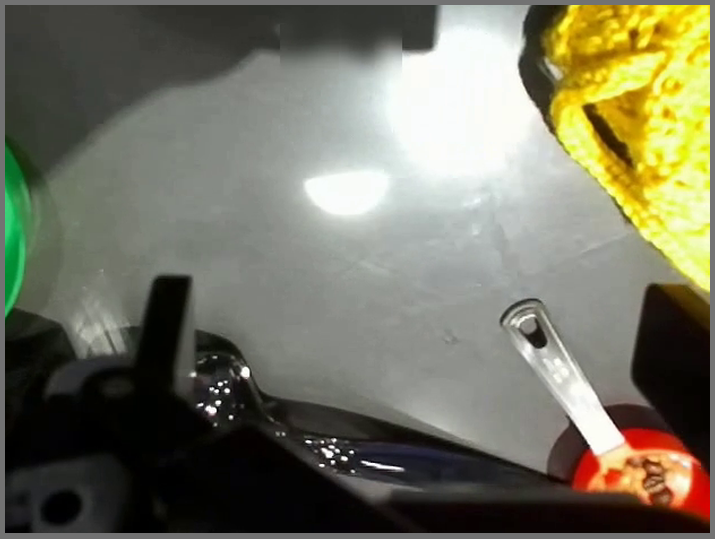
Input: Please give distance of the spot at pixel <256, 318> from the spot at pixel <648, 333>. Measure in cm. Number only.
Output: 23.3
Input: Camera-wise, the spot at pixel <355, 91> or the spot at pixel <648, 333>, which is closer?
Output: spot at pixel <648, 333>
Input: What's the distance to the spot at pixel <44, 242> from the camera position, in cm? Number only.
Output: 35.7
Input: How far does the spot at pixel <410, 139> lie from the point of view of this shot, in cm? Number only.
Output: 34.9
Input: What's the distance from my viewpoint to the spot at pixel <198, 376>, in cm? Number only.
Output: 36.2
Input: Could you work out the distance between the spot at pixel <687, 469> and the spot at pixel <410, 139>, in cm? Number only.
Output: 18.8
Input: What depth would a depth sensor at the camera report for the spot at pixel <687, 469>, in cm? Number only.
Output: 38.2
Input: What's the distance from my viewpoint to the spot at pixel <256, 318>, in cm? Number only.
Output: 37.6
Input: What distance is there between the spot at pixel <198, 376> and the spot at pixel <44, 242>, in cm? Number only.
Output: 9.1
